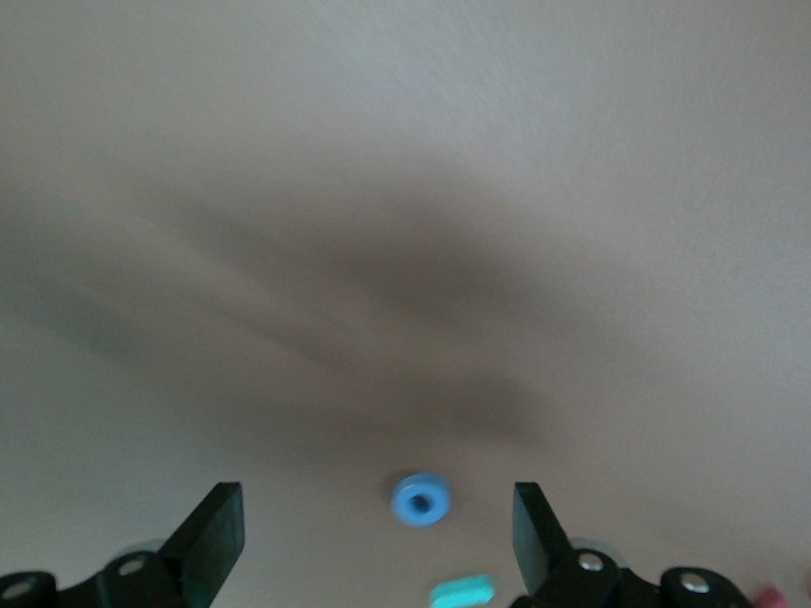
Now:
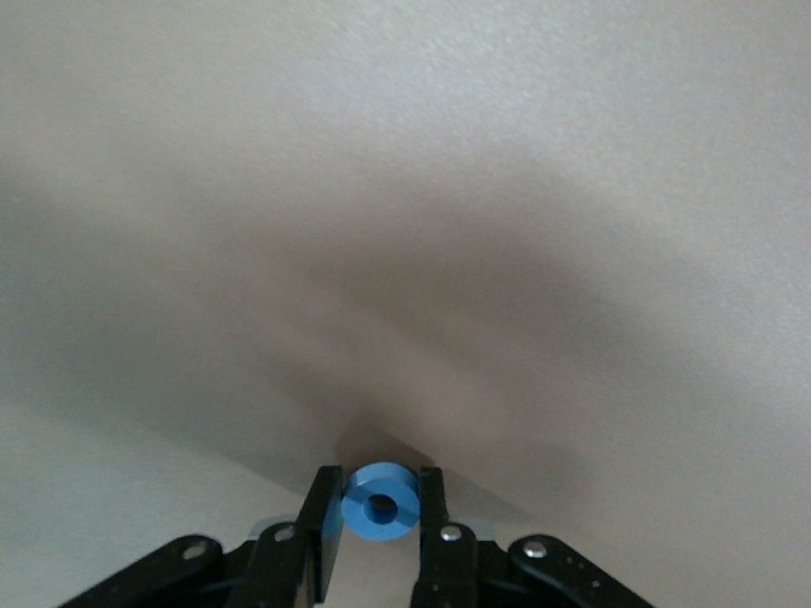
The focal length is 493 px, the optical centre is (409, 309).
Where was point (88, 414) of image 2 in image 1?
[222, 450]
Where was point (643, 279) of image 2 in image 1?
[599, 348]
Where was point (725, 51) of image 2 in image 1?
[641, 216]
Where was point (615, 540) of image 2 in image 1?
[589, 515]
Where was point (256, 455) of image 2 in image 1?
[343, 472]
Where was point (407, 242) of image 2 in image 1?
[448, 330]
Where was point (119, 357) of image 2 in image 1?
[248, 410]
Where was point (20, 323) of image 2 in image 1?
[178, 390]
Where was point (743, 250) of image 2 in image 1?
[660, 329]
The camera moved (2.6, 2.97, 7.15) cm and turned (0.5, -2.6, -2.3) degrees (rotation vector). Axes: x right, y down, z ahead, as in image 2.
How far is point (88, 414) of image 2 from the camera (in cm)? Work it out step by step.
Match in image 1: (222, 450)
Lens distortion: small
Corrected for the turn = (222, 450) rotated by (-0.5, 2.6, 2.3) degrees = (241, 445)
Shift in x = 241 - 88 = 153 px
Pixels from centre = 241 - 409 = -168 px
Depth = (focal length × move right - pixels from centre × move ahead) / shift = (493 × 2.6 - (-168) × 7.15) / 153 = (1281.8 - (-1201.2)) / 153 = 2483 / 153 = 16.2 cm
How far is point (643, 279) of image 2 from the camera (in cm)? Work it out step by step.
Match in image 1: (599, 348)
Lens distortion: small
Corrected for the turn = (599, 348) rotated by (-0.5, 2.6, 2.3) degrees = (623, 361)
Shift in y = 361 - 279 = 82 px
Pixels from centre = 361 - 309 = 52 px
Depth = (focal length × move down - pixels from centre × move ahead) / shift = (493 × 2.97 - 52 × 7.15) / 82 = (1464.21 - 371.8) / 82 = 1092.41 / 82 = 13.3 cm
